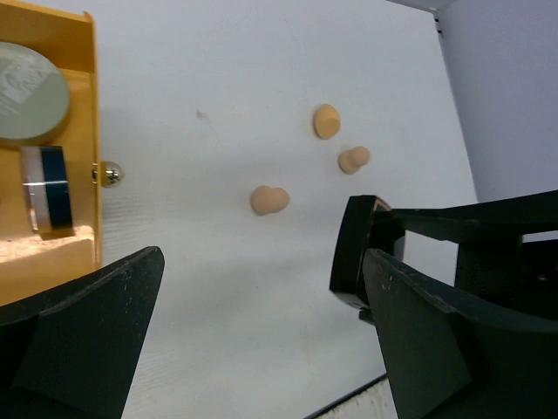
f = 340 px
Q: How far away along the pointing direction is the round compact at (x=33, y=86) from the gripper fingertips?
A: 15.7 cm
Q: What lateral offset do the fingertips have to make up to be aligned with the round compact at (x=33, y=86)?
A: Left 18.1 cm
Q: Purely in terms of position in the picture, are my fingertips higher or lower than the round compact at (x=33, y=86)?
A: Lower
